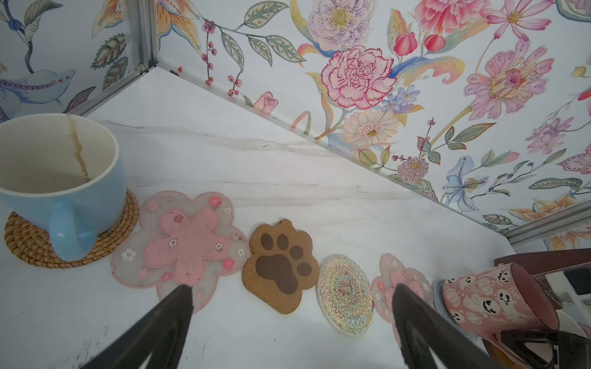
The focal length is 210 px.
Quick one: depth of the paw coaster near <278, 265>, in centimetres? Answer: about 30.3 centimetres
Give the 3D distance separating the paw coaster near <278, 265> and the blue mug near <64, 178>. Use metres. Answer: about 0.269 metres
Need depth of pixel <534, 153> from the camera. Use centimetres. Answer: about 52.6 centimetres
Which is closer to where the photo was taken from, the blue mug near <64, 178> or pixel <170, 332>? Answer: pixel <170, 332>
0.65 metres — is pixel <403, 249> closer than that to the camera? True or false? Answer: true
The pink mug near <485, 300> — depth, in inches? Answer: about 13.0 inches
